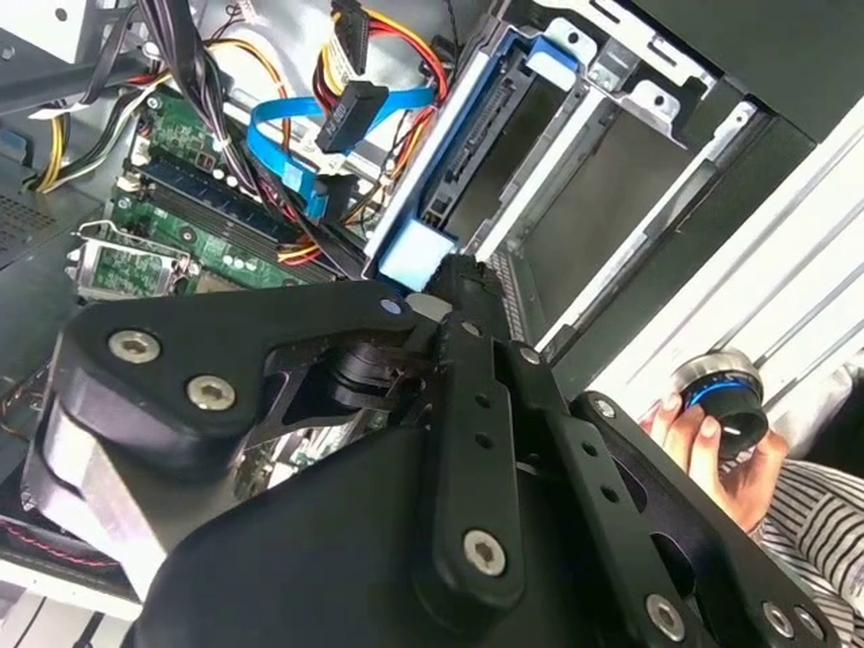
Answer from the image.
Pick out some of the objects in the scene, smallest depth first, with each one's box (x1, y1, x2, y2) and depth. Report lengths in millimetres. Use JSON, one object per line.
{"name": "black cable connector", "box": [316, 81, 389, 154], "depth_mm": 161}
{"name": "black cable connector", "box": [315, 174, 358, 227], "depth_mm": 162}
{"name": "blue drive bracket", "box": [247, 88, 435, 221], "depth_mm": 167}
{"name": "black cable connector", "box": [335, 3, 370, 76], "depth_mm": 190}
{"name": "blue drive bracket", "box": [364, 32, 582, 290], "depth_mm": 209}
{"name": "black cable bundle", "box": [78, 5, 138, 105], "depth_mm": 233}
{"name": "black cable bundle", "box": [139, 0, 258, 193], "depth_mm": 239}
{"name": "black cable connector", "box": [418, 35, 459, 81], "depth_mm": 281}
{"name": "green circuit board", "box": [147, 92, 221, 171], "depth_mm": 323}
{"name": "black cable bundle", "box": [57, 92, 139, 181], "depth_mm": 325}
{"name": "green circuit board", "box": [92, 194, 305, 297], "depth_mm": 370}

